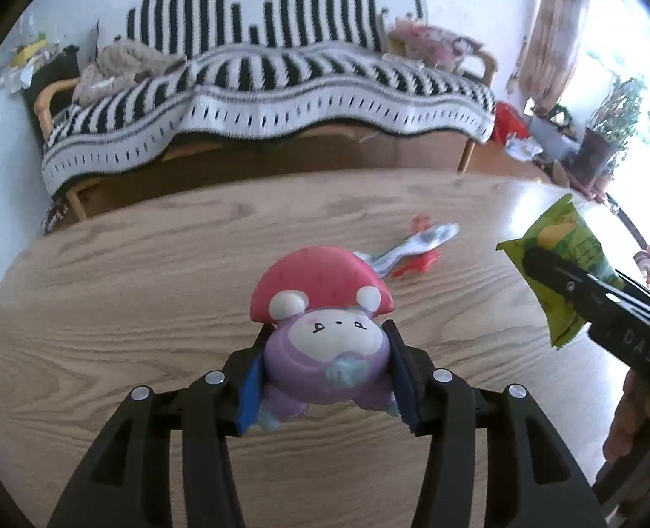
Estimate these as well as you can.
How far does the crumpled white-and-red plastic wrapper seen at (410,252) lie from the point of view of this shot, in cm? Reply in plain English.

Around 19.7 cm.

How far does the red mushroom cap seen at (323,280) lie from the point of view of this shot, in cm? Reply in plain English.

Around 10.7 cm.

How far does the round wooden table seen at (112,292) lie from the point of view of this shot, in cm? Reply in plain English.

Around 16.6 cm.

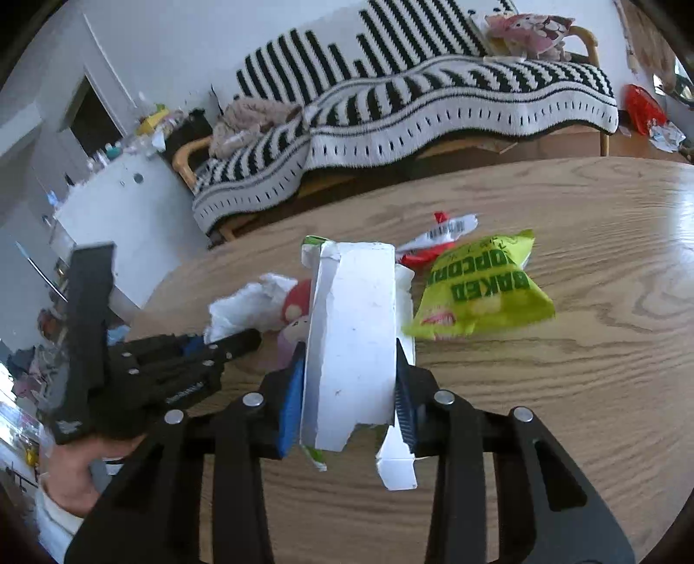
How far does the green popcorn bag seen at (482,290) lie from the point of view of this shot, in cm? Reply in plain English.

Around 11.3 cm.

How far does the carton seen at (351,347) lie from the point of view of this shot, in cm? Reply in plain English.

Around 10.3 cm.

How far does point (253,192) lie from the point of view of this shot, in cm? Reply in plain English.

Around 82.2 cm.

